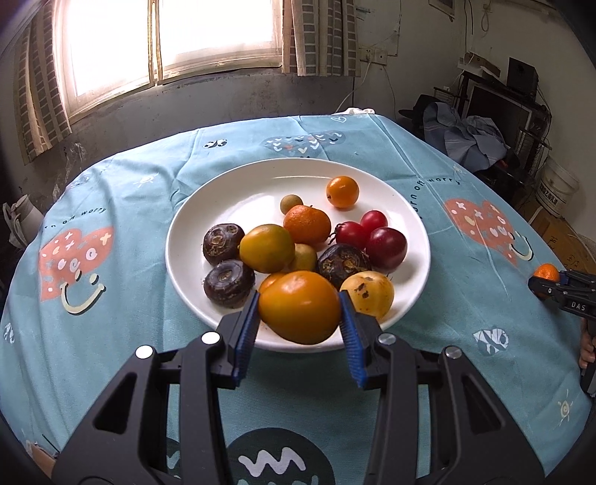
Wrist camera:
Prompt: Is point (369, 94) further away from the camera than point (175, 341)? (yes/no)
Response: Yes.

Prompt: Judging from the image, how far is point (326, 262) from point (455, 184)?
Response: Approximately 29.9 cm.

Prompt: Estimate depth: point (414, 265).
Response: I'd say 18.8 cm.

